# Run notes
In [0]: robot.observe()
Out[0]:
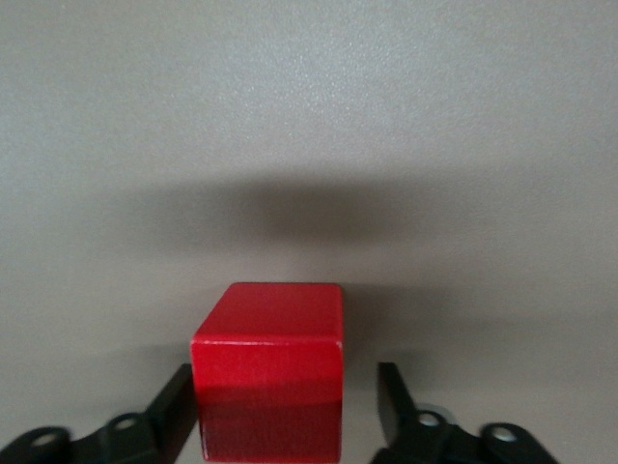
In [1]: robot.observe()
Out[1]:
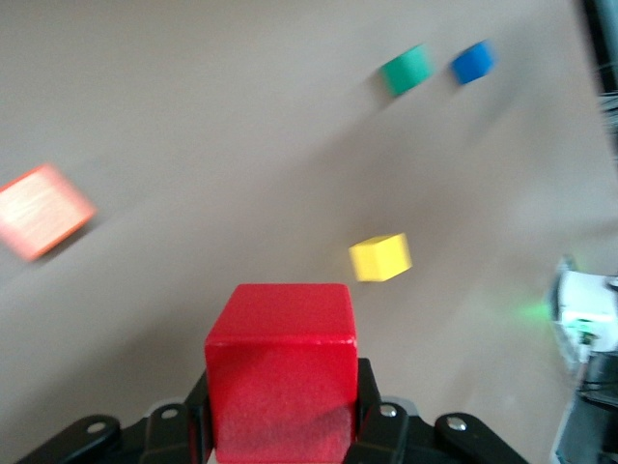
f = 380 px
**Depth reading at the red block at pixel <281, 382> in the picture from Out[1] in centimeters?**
12

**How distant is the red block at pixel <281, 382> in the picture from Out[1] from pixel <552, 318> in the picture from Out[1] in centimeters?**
95

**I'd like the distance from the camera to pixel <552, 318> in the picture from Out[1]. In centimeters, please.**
87

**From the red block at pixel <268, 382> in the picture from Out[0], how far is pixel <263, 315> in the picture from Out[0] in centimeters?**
2

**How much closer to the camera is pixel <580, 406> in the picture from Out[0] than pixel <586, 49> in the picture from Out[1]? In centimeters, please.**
100

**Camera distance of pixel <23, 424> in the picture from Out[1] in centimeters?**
29

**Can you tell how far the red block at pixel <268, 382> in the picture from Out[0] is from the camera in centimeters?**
12

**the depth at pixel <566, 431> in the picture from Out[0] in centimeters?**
17

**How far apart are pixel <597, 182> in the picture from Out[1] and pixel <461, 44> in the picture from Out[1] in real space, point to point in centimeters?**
74

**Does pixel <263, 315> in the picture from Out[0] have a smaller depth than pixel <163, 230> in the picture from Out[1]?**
yes

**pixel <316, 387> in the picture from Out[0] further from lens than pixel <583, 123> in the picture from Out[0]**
no

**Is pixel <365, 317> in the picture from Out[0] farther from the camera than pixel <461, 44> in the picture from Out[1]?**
no

